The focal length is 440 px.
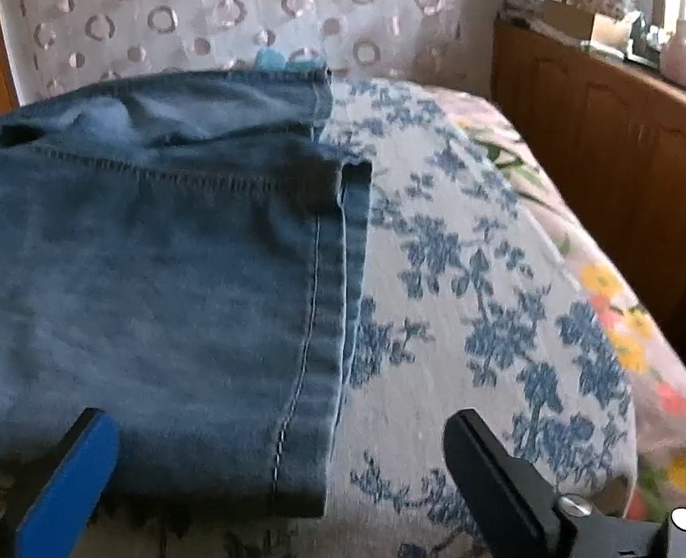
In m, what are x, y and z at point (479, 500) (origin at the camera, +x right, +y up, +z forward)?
(0.031, -0.047, 0.088)

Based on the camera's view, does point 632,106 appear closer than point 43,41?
Yes

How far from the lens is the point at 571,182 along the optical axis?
1.503 m

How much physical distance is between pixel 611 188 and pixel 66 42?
2.326m

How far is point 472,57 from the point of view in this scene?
1.903 m

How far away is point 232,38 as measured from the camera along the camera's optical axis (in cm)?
177.3

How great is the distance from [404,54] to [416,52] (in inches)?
2.42

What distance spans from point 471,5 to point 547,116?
2.168 feet

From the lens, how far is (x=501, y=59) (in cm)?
183.9

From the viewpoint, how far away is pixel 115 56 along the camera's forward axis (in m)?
1.715

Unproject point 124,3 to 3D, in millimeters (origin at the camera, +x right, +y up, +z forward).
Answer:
(-917, 1255, 1583)

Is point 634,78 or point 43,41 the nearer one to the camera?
point 634,78

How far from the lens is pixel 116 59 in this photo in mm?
1727

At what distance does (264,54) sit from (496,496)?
2082 millimetres

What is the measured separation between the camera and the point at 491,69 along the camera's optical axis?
1.941 m

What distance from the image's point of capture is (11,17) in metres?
1.480

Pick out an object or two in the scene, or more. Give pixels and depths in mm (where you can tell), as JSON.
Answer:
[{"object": "pants", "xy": [113, 274]}, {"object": "wooden cabinet", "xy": [641, 152], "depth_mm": 1115}]
